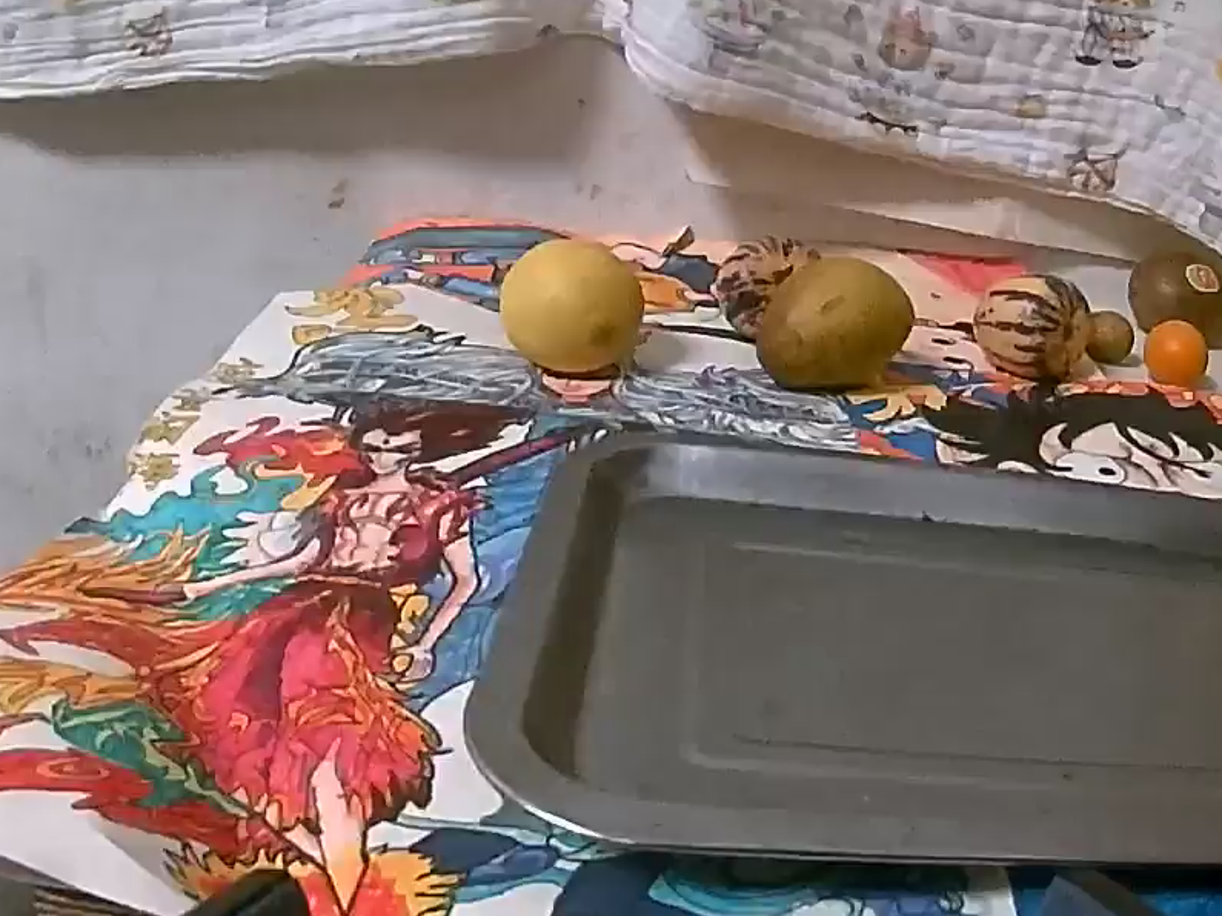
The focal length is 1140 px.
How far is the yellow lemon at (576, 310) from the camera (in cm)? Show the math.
Actual size ≈ 5.9 cm
Edge pixels: (500, 310), (644, 310)
Apparent size = 644 − 500 = 144 px
Distance from the camera = focal length × actual size ÷ apparent size = 1140 × 5.9 ÷ 144 = 46.7 cm
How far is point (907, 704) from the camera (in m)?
0.279
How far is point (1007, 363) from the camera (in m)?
0.507
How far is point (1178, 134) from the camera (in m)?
0.562
